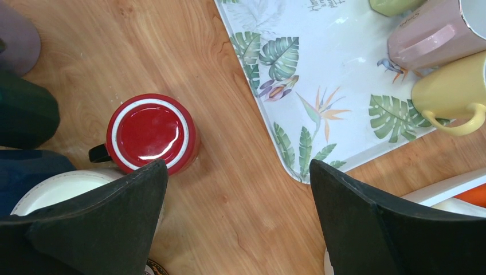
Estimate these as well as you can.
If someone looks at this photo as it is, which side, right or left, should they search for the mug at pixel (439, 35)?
right
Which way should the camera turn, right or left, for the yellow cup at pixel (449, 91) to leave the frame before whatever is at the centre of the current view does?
left
